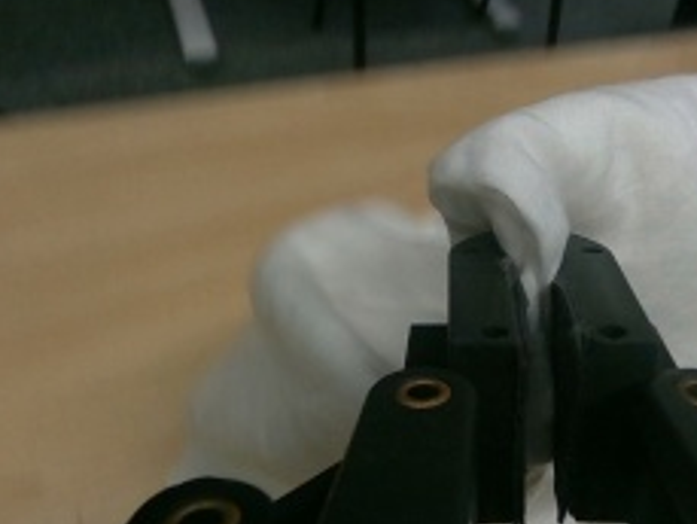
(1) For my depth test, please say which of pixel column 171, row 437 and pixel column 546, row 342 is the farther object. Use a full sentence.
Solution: Comparing pixel column 546, row 342 and pixel column 171, row 437, the more distant object is pixel column 171, row 437.
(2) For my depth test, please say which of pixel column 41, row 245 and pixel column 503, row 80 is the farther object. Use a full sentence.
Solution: Comparing pixel column 503, row 80 and pixel column 41, row 245, the more distant object is pixel column 503, row 80.
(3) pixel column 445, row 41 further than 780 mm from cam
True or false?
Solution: True
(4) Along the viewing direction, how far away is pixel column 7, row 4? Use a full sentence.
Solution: Pixel column 7, row 4 has a depth from the camera of 1680 mm.
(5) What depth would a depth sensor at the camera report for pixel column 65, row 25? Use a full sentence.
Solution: The z-distance from the camera to pixel column 65, row 25 is 1615 mm.
